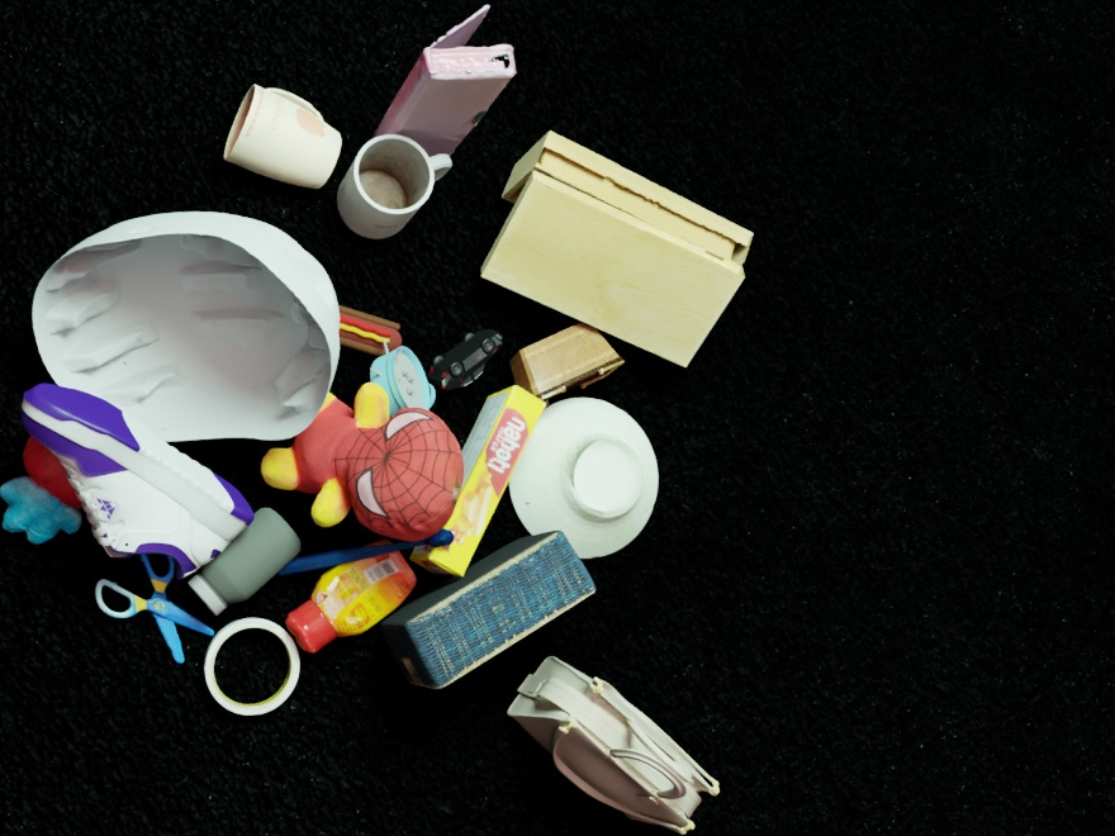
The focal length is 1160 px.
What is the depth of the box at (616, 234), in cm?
124.1
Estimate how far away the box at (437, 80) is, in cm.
117.2
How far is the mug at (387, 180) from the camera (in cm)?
122.1
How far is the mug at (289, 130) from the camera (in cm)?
121.5
